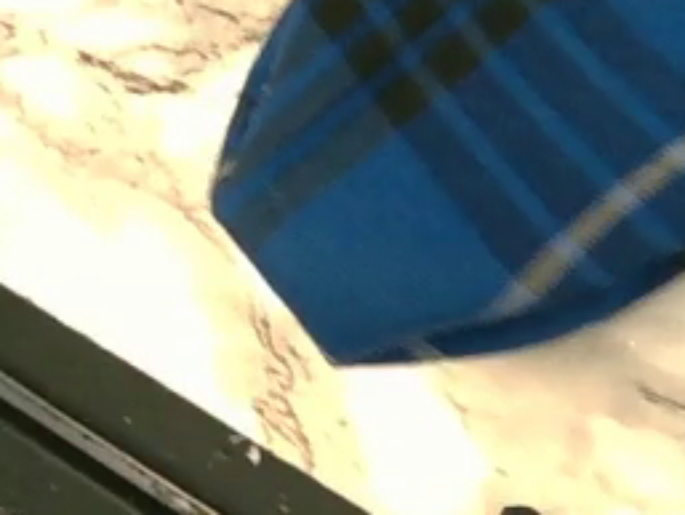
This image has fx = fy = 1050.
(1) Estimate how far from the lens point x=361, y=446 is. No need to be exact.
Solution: Around 0.24 m.
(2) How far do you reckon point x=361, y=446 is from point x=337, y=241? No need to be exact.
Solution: ~0.08 m
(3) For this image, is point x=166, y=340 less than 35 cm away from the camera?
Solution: Yep.
